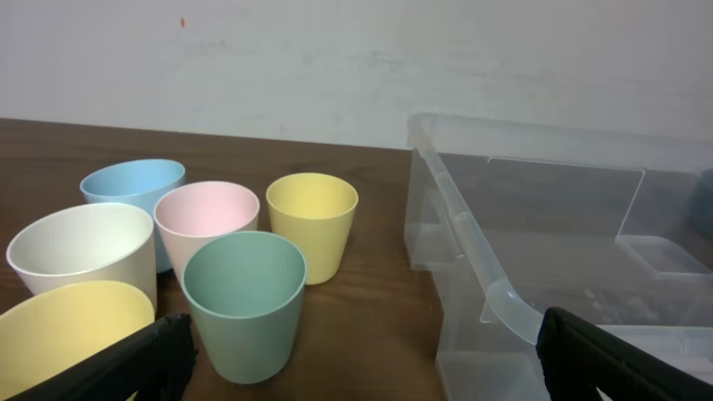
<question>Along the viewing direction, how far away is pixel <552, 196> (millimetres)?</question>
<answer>The z-distance from the camera to pixel <552, 196> is 415 millimetres.</answer>
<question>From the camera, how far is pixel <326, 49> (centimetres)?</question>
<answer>The camera is separated from pixel <326, 49> by 54.2 centimetres.</answer>
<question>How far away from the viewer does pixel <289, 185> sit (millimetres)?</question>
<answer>From the viewpoint of this photo, pixel <289, 185> is 334 millimetres away.</answer>
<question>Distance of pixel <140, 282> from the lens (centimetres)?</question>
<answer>The estimated depth of pixel <140, 282> from the camera is 24.5 centimetres.</answer>
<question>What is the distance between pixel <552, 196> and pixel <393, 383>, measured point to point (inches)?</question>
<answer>A straight line from pixel <552, 196> to pixel <393, 383> would be 11.2 inches long.</answer>
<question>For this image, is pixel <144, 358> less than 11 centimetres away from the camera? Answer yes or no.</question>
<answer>yes</answer>
